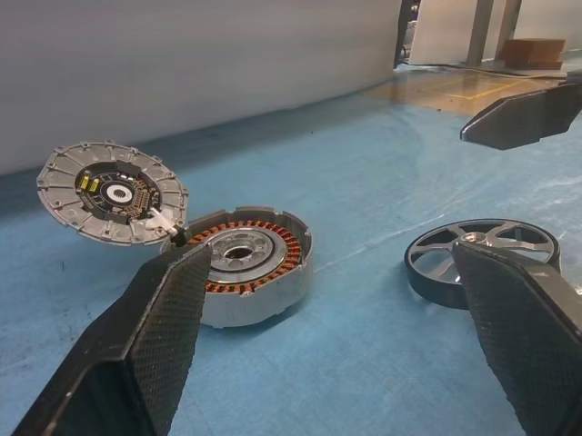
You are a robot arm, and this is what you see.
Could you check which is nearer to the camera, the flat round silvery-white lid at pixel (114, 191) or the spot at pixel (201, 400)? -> the spot at pixel (201, 400)
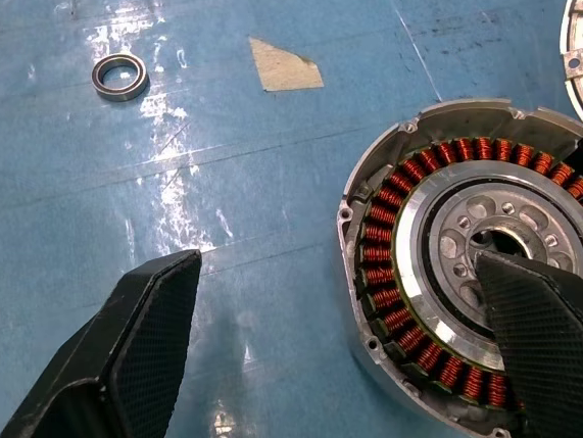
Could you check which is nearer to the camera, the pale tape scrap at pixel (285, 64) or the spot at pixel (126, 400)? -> the spot at pixel (126, 400)
